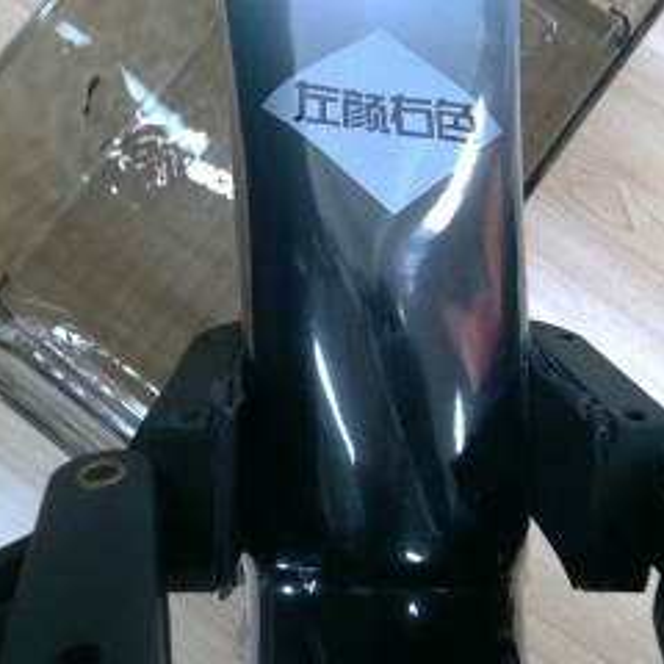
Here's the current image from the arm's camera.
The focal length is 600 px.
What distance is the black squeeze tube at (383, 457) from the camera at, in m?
0.074 metres
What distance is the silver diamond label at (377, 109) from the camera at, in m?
0.075 metres
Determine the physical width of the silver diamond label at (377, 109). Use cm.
2.2 centimetres
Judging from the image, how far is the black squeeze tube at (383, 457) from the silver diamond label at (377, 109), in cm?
4.4 centimetres
